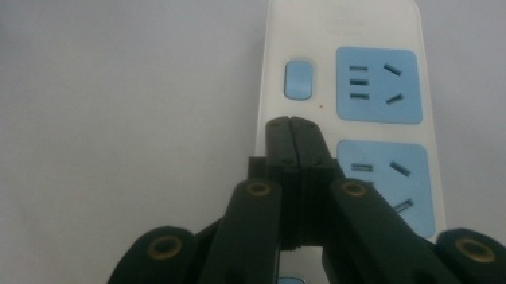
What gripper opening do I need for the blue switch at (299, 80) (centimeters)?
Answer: roughly 1.1 cm
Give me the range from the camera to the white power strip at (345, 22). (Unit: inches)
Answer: That's 5.2 in.
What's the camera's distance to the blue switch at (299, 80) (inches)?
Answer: Roughly 4.9 in.
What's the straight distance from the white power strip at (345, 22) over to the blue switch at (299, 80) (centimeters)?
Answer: Somewhere around 3.7 cm.
